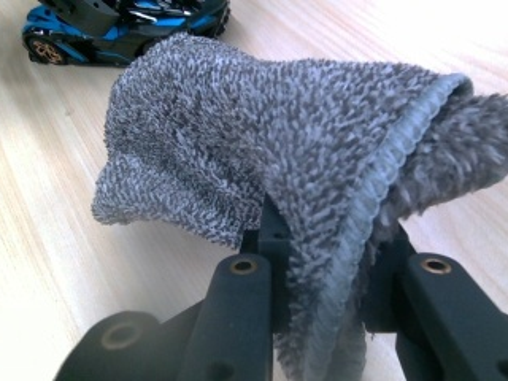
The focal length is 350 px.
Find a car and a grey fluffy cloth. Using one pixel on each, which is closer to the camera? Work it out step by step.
Car: at (110, 27), depth ~ 19.8 cm
Grey fluffy cloth: at (270, 135), depth ~ 8.6 cm
Comparison: 8.6 < 19.8
Closer to the camera: grey fluffy cloth
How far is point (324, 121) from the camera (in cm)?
8.1
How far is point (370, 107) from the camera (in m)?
0.080
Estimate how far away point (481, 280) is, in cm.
13.8
